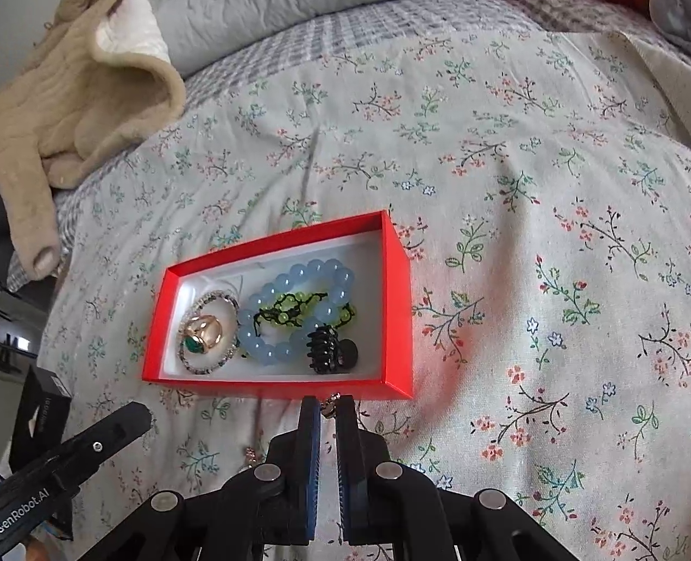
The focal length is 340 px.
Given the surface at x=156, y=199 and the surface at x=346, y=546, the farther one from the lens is the surface at x=156, y=199.
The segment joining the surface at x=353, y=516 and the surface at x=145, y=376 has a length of 8.1 in.
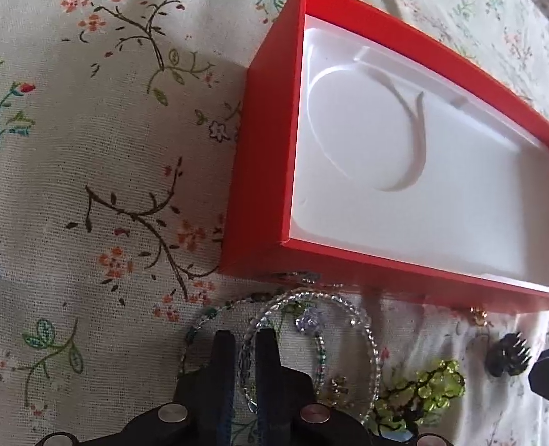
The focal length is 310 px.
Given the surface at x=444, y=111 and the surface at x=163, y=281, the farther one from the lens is the surface at x=444, y=111.
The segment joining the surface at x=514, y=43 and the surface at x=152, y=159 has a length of 17.2 in.
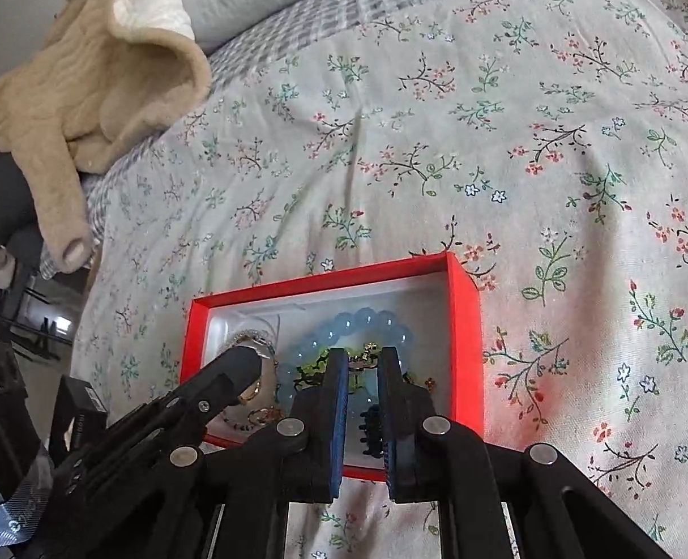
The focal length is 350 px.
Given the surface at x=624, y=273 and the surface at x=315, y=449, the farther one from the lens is the surface at x=624, y=273.
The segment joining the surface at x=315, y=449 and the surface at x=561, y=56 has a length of 13.7 in.
